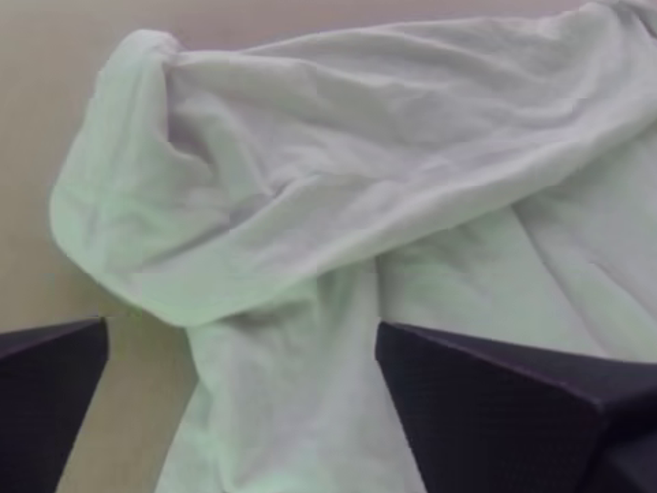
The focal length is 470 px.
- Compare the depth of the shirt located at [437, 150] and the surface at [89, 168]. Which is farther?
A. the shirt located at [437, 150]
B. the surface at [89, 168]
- A
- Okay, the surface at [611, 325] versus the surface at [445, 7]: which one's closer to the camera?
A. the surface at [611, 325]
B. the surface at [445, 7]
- A
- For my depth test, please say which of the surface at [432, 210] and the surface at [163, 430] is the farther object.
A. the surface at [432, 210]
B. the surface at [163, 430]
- A
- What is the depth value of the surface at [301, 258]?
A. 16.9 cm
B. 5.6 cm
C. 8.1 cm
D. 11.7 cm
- A
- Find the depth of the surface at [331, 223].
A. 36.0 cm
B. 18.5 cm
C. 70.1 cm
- B
